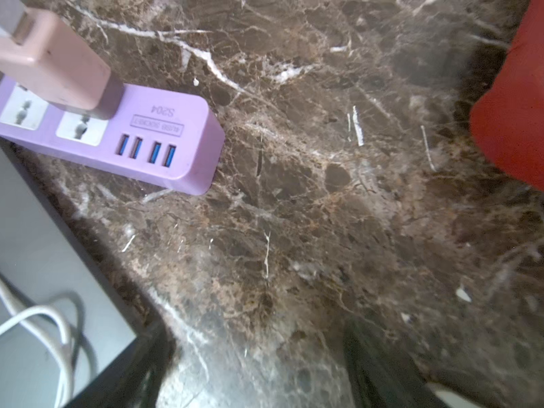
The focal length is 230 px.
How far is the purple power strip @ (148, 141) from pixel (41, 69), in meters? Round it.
About 0.05 meters apart.
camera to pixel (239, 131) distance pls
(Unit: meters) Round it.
Somewhere near 0.16 meters.
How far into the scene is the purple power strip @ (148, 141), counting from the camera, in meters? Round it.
I'd say 0.13 meters.
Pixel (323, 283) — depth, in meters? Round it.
The depth is 0.13 meters.
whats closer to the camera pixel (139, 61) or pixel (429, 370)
Pixel (429, 370) is in front.
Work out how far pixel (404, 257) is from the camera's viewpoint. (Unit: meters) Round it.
That's 0.13 meters.
